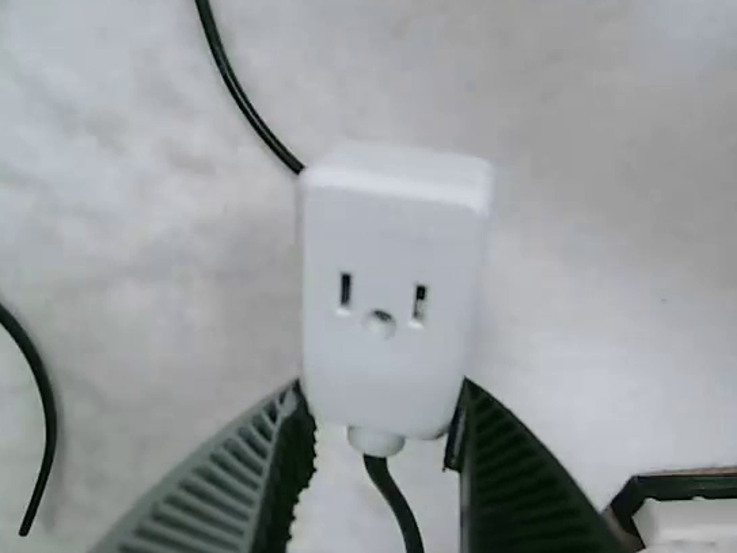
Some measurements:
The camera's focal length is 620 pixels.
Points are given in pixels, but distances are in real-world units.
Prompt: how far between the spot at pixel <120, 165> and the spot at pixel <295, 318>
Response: 6.3 cm.

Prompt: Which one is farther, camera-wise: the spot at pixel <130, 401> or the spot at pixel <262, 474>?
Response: The spot at pixel <130, 401>.

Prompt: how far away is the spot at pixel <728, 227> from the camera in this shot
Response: 17.0 cm.

